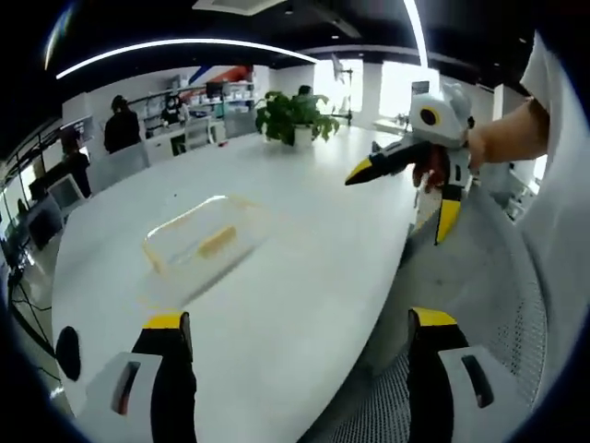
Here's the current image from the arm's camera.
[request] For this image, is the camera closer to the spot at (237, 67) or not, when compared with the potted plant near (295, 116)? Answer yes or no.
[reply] no
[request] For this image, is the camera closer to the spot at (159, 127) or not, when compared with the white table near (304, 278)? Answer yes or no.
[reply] no
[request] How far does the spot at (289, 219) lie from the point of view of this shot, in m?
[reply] approx. 0.405 metres
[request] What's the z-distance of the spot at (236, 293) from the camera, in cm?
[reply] approx. 25.3 centimetres
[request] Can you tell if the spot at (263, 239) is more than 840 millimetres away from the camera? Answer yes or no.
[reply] no
